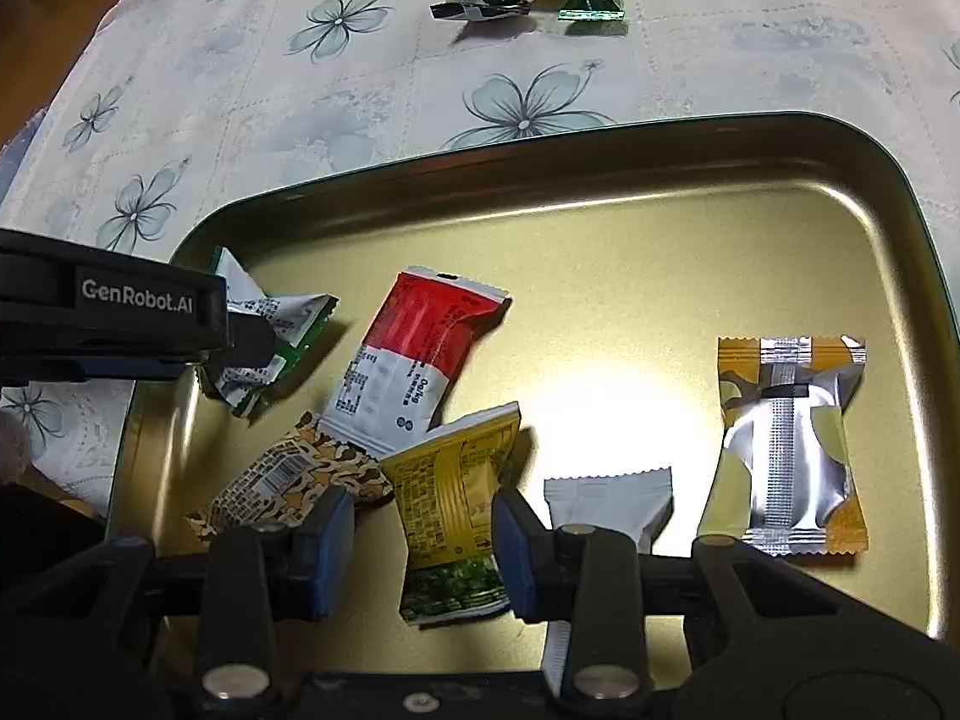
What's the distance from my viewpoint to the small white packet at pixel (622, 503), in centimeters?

Roughly 17.8 cm.

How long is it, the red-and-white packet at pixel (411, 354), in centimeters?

Roughly 7.5 cm.

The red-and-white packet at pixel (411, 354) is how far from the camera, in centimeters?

Roughly 23.3 cm.

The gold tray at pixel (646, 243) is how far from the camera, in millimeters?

Roughly 228 mm.

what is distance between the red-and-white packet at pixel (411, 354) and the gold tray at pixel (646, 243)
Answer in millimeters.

Roughly 99 mm.

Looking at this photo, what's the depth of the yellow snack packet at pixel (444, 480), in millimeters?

Roughly 194 mm.

